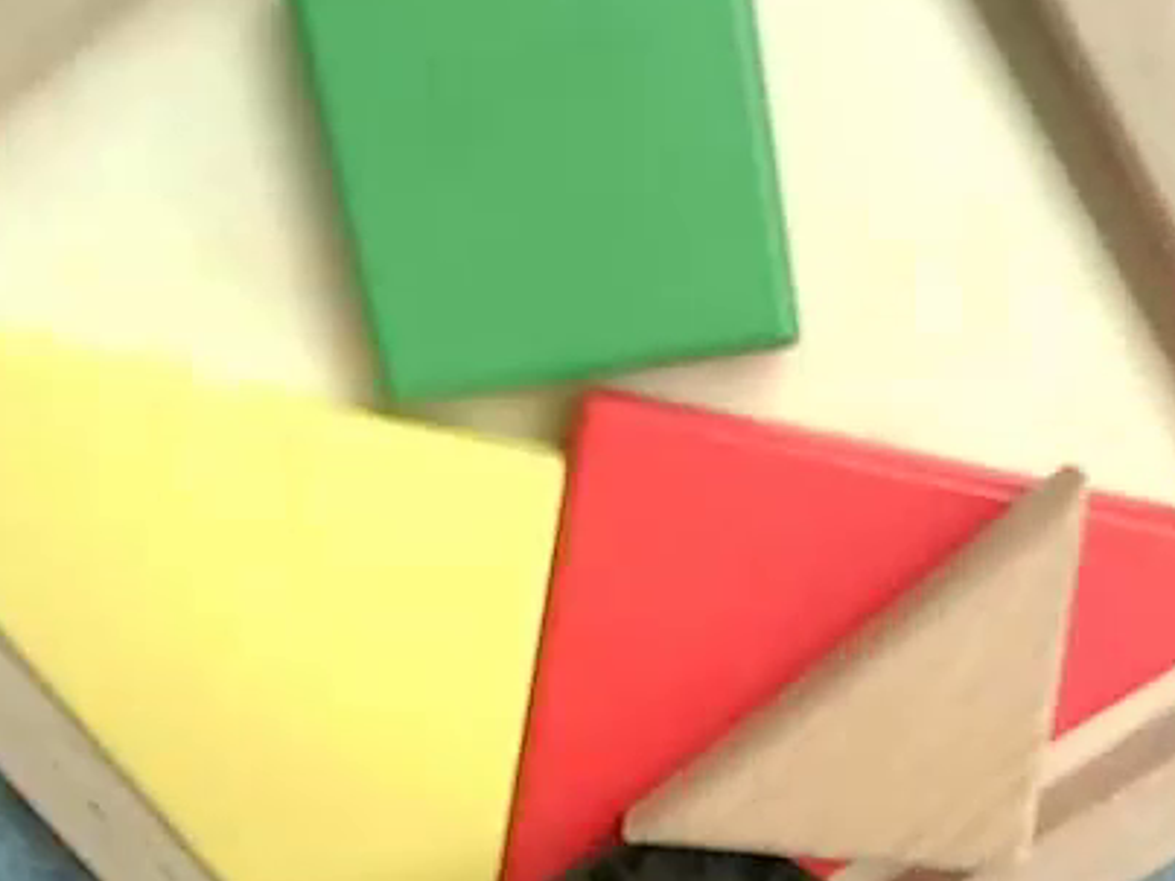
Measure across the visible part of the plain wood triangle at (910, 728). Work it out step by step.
Physical span ≈ 2.4 cm
Edge pixels: (843, 644), (1011, 854)
Apparent span = √((1011 − 843)² + (854 − 644)²) = 269 px
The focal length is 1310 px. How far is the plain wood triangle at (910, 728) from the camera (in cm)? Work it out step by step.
Distance = focal length × physical span ÷ apparent span = 1310 × 2.4 ÷ 269 = 11.7 cm
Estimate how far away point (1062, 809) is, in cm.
12.4
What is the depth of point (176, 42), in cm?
10.6
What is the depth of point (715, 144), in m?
0.103
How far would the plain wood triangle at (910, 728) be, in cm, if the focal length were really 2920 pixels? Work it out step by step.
Distance = focal length × physical span ÷ apparent span = 2920 × 2.4 ÷ 269 = 26.1 cm
